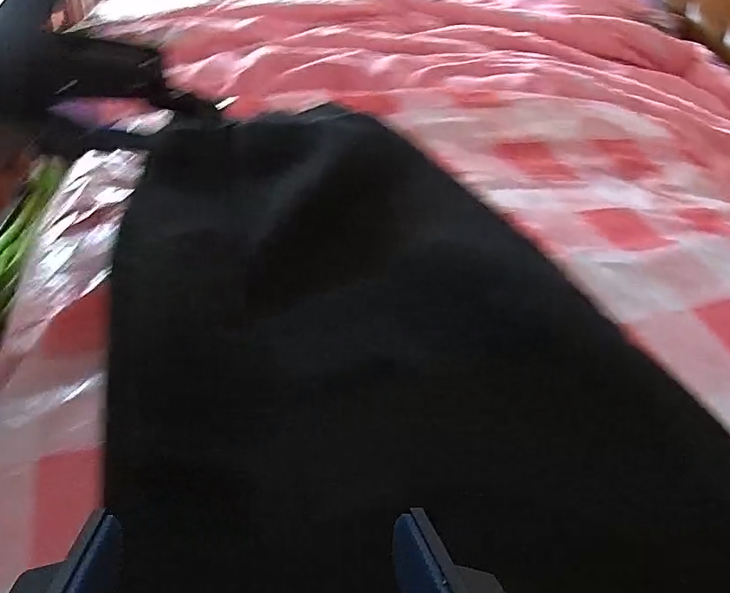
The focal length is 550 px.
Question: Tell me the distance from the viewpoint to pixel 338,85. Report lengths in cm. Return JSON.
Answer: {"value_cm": 60.8}

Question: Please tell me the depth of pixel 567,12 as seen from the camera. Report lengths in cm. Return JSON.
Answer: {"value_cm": 128.0}

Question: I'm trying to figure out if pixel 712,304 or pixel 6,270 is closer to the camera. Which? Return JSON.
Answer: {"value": "pixel 712,304"}

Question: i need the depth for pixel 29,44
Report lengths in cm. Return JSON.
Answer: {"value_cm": 19.9}

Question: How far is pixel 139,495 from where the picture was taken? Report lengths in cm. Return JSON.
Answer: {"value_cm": 16.2}

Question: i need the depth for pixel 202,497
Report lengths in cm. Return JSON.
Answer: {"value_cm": 16.4}

